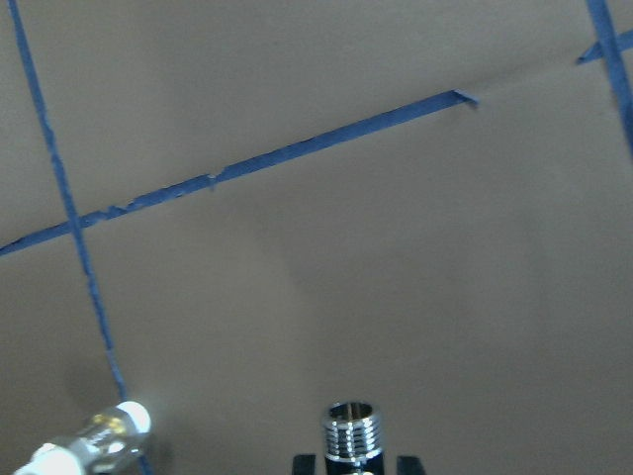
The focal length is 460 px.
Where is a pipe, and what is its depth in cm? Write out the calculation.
Position in the image: (351, 431)
Opposite edges: (323, 440), (381, 437)
Apparent size = sqrt((381 - 323)**2 + (440 - 437)**2) = 58 px
True size ~ 2.2 cm
Depth = focal length * true size / apparent size = 460 * 2.2 / 58 = 17.4 cm
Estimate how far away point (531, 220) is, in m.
0.285
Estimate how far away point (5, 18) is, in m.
0.372
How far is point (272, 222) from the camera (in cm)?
32.7
